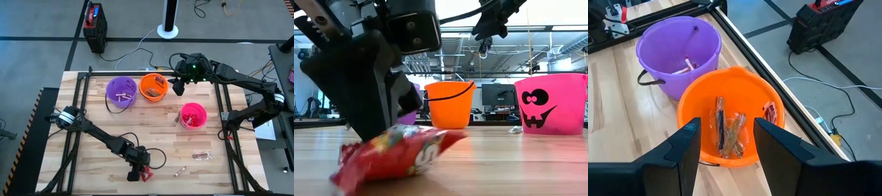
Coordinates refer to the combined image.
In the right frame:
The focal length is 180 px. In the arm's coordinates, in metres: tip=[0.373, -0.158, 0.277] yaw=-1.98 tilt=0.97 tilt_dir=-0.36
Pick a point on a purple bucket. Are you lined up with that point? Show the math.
Purple bucket: pixel (679, 51)
Spot straight below the gripper: (731, 189)
Gap right in the image ≈ -0.122 m
Gap up in the image ≈ 0.320 m
Image right, in the arm's axes = (cos(yaw), sin(yaw)) = (cos(-1.98), sin(-1.98)) = (-0.398, -0.917)
Image up, in the arm's axes = (-sin(yaw), cos(yaw)) = (0.917, -0.398)
Move = gap right · image right + gap up · image up = -0.122 · (-0.398, -0.917) + 0.320 · (0.917, -0.398) = (0.342, -0.015) m
Target = tip + move = (0.373, -0.158) + (0.342, -0.015) = (0.715, -0.173) m
Distance to move = √(0.342² + (-0.015)²) = 0.342 m
Lined up (within 0.02 m)? 0.342 ≥ 0.02, so no
